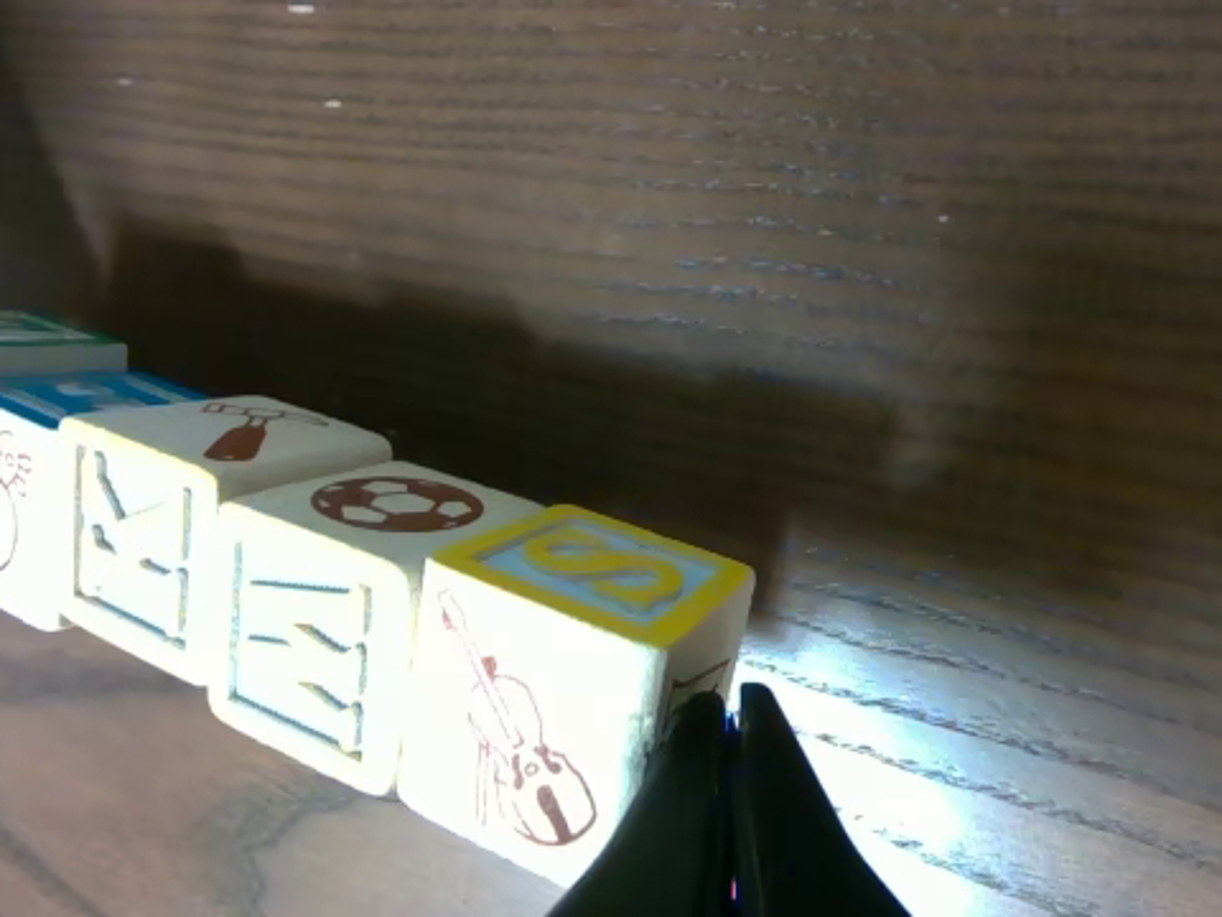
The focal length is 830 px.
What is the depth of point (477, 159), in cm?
13.6
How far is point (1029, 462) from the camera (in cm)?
11.5
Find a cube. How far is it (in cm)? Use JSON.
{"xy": [581, 615], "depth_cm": 8.2}
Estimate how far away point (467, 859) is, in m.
0.15
